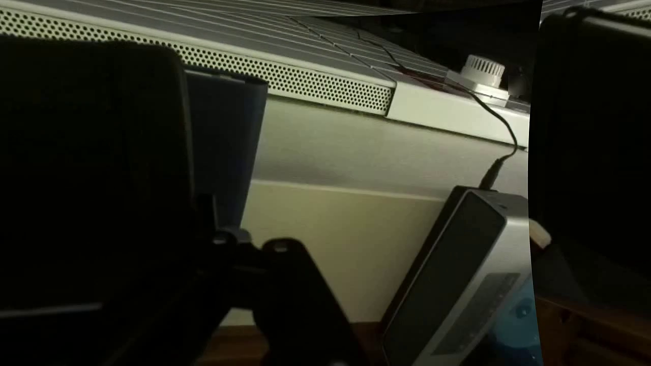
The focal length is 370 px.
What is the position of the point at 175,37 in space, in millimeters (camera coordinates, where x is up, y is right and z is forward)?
(143, -149, 365)

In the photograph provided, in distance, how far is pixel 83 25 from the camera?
355 mm

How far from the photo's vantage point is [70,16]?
0.35 meters

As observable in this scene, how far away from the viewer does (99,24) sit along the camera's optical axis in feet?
1.16

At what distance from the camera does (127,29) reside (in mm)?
358

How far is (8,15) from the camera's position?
13.70 inches

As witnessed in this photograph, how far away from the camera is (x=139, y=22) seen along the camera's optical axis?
36.3 centimetres

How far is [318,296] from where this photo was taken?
3.80 inches

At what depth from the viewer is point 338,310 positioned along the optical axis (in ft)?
0.28

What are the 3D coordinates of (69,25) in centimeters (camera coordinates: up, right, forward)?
(15.0, -24.5, 35.4)

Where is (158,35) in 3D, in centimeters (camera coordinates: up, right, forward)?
(14.4, -16.4, 36.1)

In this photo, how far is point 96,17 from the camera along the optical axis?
35.2 centimetres
